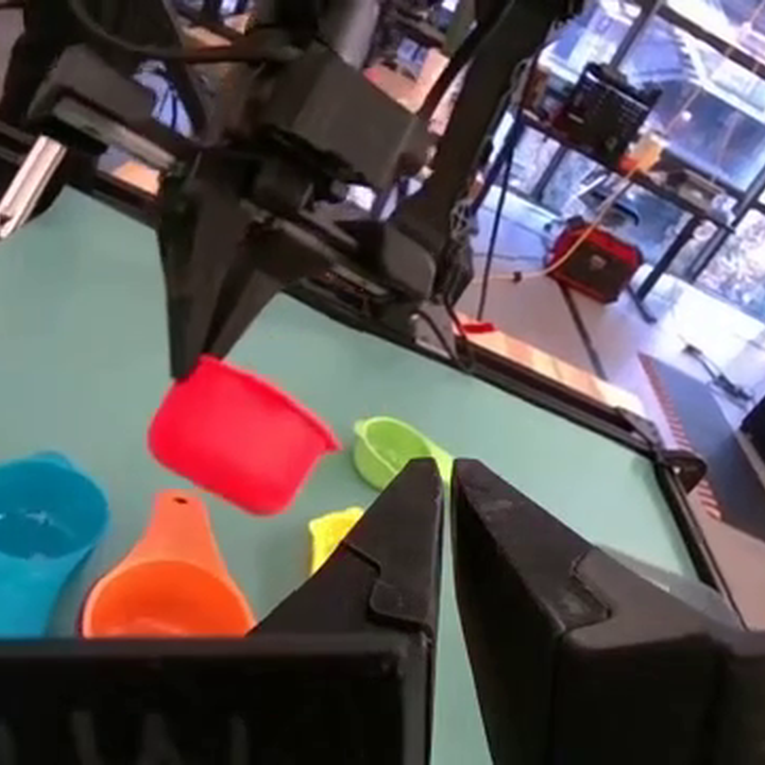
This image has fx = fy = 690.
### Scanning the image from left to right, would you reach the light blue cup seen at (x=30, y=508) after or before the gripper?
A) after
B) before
B

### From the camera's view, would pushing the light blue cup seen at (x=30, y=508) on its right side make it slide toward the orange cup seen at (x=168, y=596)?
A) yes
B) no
B

